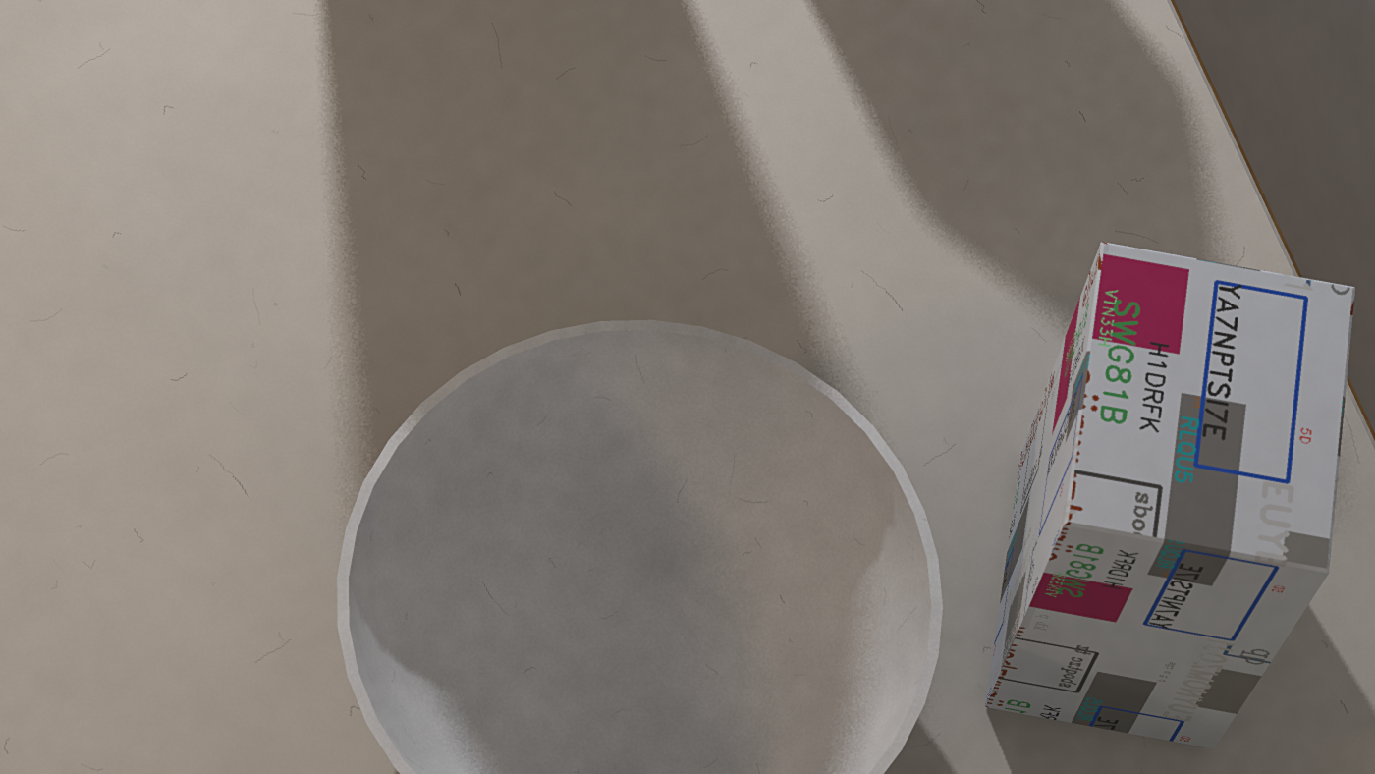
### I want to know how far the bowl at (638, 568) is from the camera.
about 0.890 m

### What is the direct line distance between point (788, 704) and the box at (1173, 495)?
about 0.152 m

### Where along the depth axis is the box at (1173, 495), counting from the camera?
about 0.765 m

